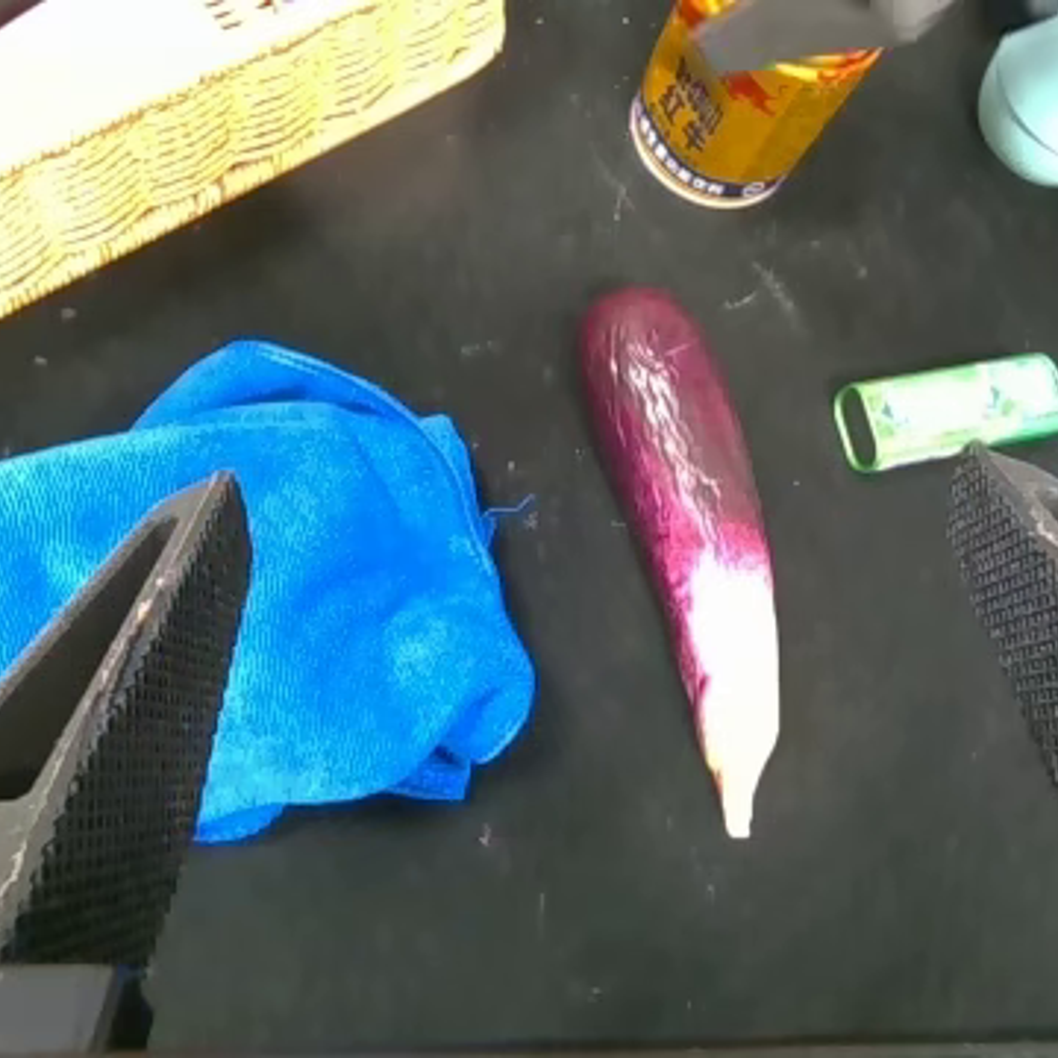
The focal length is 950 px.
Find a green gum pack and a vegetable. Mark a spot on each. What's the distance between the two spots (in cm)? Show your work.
Green gum pack: at (909, 415), depth ≈ 33.1 cm
Vegetable: at (674, 451), depth ≈ 28.7 cm
Difference in the image plane ≈ 9.1 cm
Depth difference = 33.1 - 28.7 = 4.4 cm
Total distance = √(difference in the image plane² + depth difference²) = √(9.1² + 4.4²) = 10.1 cm
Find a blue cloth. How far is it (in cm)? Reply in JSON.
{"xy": [380, 686], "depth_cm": 24.0}
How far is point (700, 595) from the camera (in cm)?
28.3
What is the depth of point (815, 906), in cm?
29.3
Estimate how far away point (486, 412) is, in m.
0.314
